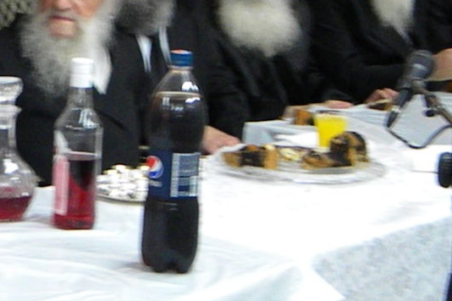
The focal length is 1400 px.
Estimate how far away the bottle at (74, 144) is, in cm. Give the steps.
Opposite edges: (81, 57), (72, 229)
Actual size across the view ≈ 29.1 cm
Apparent size = √((81 - 72)² + (229 - 57)²) = 172 px
Distance from the camera = focal length × actual size / apparent size = 1400 × 29.1 / 172 = 236.9 cm
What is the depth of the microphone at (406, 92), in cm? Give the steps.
Opposite edges: (417, 50), (389, 129)
Actual size across the view ≈ 16.8 cm
Apparent size = √((417 - 389)² + (129 - 50)²) = 84 px
Distance from the camera = focal length × actual size / apparent size = 1400 × 16.8 / 84 = 280.0 cm
